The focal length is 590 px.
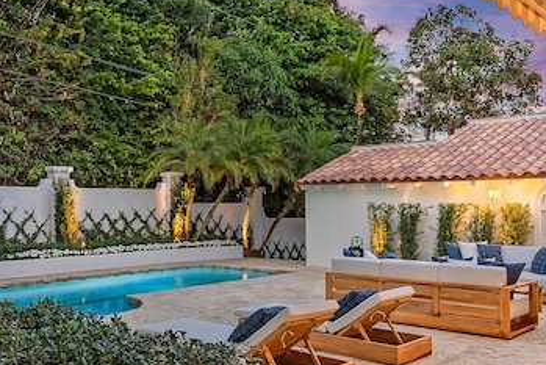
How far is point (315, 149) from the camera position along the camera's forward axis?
1957 centimetres

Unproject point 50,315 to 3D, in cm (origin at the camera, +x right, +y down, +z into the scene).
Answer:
(-189, 113, 477)

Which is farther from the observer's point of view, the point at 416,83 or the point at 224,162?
the point at 416,83

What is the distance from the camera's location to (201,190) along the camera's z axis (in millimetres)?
21245

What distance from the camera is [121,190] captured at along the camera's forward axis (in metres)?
18.6

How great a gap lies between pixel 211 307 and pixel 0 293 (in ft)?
17.0

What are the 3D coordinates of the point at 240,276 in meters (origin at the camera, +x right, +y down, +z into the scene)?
(-0.89, 2.51, 15.59)

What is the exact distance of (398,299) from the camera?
262 inches

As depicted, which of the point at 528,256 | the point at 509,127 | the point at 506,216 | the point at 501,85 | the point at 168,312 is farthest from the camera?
the point at 501,85

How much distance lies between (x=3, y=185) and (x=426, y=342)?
14043mm

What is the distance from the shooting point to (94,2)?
1922 cm

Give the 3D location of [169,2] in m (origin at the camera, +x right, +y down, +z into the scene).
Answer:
(-3.86, -6.64, 21.88)

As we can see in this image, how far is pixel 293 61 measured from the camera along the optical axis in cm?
2321

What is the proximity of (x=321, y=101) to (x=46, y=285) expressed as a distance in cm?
1377

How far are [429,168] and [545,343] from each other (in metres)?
7.97

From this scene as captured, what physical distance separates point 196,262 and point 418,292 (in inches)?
403

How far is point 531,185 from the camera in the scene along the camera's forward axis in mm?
14151

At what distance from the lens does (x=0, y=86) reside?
1728 centimetres

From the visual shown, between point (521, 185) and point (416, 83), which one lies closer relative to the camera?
point (521, 185)

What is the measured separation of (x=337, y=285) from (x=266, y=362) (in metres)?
4.26

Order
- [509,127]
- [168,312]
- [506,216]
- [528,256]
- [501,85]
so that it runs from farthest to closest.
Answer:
[501,85], [509,127], [506,216], [528,256], [168,312]

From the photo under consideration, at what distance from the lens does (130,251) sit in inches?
656

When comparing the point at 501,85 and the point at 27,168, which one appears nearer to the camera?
the point at 27,168
